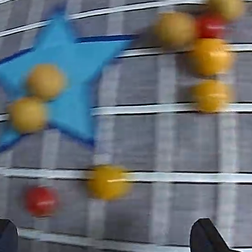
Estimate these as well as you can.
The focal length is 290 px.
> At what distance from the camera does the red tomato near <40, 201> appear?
7 inches
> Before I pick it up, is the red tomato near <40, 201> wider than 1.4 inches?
no
